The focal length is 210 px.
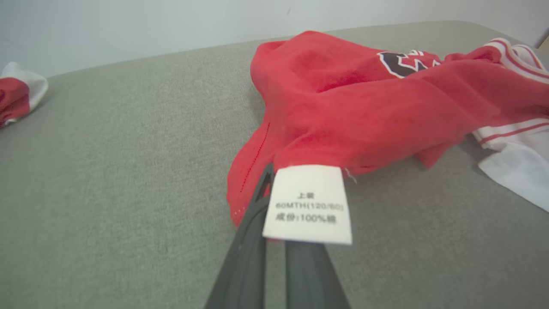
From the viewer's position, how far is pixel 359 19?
573 millimetres

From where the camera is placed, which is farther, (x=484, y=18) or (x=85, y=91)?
(x=484, y=18)

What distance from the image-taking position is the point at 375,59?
0.178 meters

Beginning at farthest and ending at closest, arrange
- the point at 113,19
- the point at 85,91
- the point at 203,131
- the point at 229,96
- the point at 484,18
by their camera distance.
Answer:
1. the point at 484,18
2. the point at 113,19
3. the point at 85,91
4. the point at 229,96
5. the point at 203,131

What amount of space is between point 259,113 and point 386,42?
280 millimetres

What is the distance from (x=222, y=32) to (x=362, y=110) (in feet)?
1.654

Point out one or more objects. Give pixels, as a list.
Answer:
- white care label [306,204]

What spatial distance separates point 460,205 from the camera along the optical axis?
163 millimetres

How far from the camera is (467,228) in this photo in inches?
6.04

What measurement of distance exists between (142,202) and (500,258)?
0.899ft

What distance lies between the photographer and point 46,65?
0.428 meters

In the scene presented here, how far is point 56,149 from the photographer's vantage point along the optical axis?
0.655 feet

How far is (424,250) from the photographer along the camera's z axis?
14.4cm

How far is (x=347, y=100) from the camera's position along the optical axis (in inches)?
5.05

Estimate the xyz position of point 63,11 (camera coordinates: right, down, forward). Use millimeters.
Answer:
(-420, -305, 378)

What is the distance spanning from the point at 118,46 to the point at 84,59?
3.26 inches

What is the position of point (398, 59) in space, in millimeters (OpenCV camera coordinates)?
(112, -95, 183)

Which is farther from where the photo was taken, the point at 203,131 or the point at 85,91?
the point at 85,91
